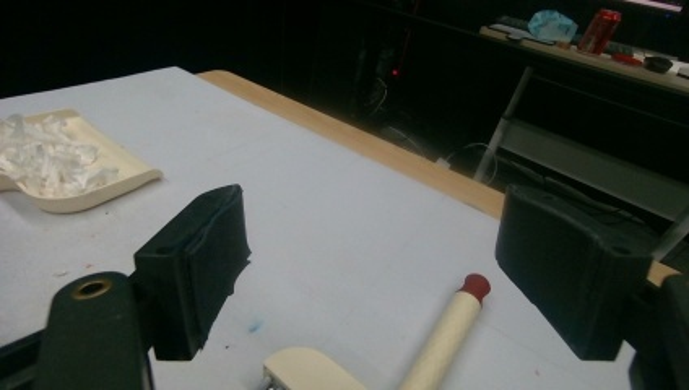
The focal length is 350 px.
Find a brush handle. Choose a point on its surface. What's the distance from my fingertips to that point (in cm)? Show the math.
Where the fingertips would meet: pixel (371, 215), depth ≈ 11.2 cm
Brush handle: pixel (421, 374), depth ≈ 22.4 cm
Forward = object depth - fingertip depth = 22.4 - 11.2 = 11.2 cm
Right of the fingertips ≈ 4.1 cm
Down from the fingertips ≈ 10.8 cm
Distance = √(forward² + right² + down²) = √(11.2² + 4.1² + 10.8²) = 16.1 cm
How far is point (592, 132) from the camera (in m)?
1.414
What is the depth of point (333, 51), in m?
1.560
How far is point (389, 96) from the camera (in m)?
2.023
